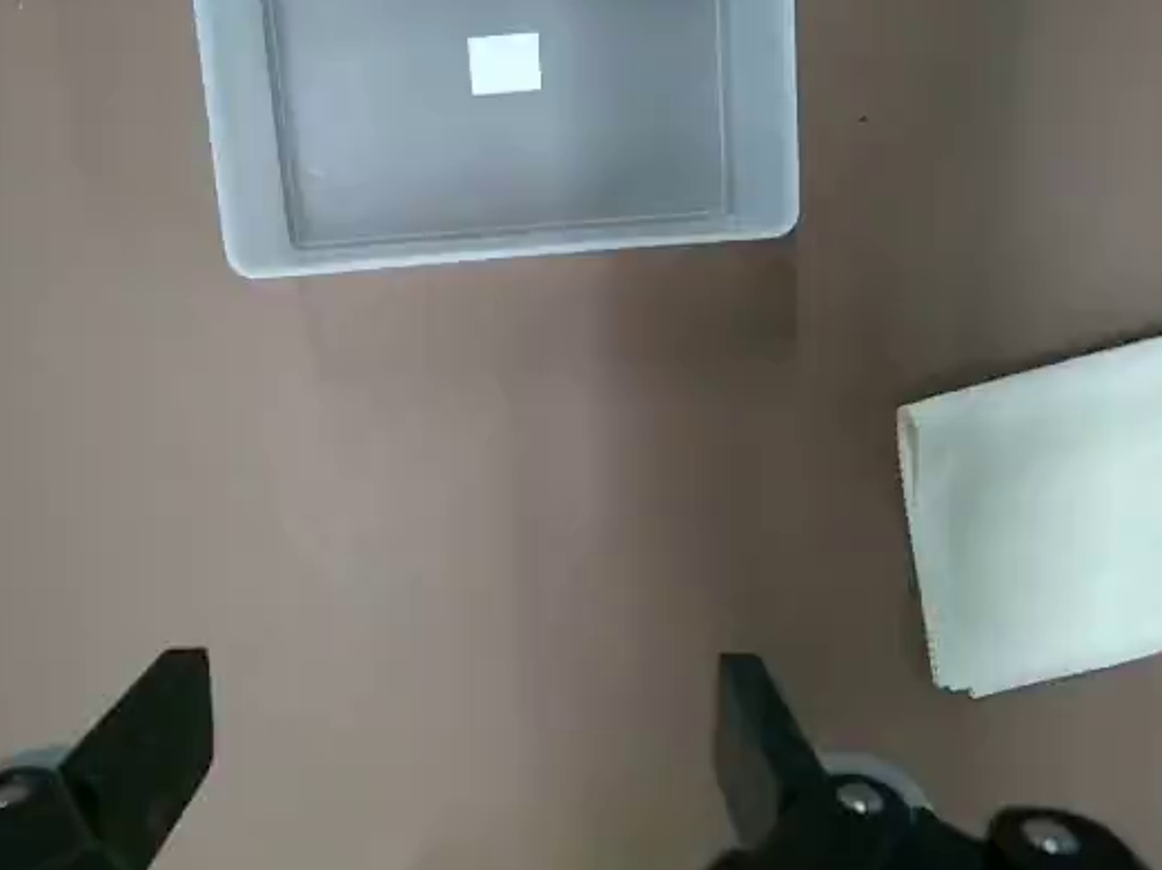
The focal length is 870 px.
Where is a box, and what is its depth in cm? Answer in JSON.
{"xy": [488, 65], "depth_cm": 56.5}
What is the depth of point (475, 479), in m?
0.61
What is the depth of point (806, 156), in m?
0.57
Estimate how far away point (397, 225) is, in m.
0.58
